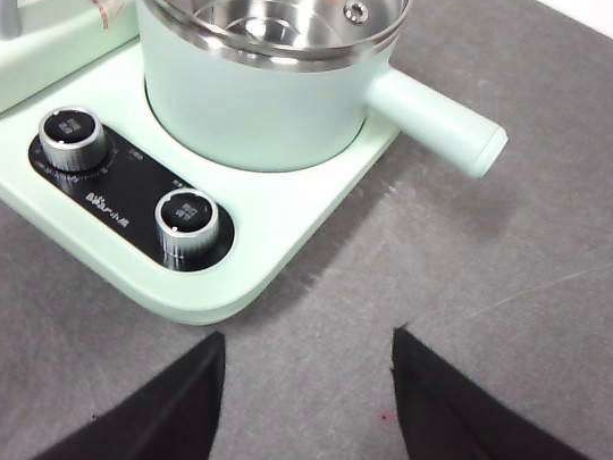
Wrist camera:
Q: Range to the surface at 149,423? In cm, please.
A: 8.1 cm from the camera.
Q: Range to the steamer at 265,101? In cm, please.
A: 27.3 cm from the camera.
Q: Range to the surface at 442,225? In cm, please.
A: 39.9 cm from the camera.
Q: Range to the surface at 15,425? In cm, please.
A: 27.0 cm from the camera.
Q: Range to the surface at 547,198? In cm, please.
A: 43.6 cm from the camera.
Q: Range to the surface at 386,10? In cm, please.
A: 30.7 cm from the camera.
